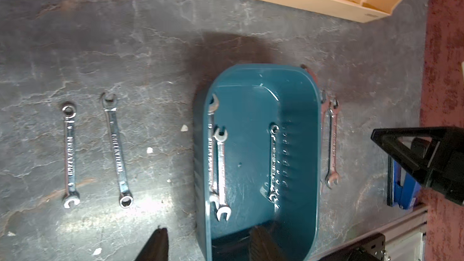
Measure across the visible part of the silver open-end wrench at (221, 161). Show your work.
Real span: about 10.4 cm
Edge pixels: (221, 133), (223, 213)
Apparent span = sqrt((223 - 221)^2 + (213 - 133)^2) = 80 px
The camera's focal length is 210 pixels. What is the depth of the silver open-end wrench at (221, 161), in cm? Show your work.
Distance from the camera = focal length * real span / apparent span = 210 * 10.4 / 80 = 27.3 cm
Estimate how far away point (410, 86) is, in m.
0.501
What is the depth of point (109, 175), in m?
0.236
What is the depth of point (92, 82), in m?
0.223
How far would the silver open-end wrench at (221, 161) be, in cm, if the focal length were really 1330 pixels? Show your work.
Distance from the camera = focal length * real span / apparent span = 1330 * 10.4 / 80 = 172.9 cm
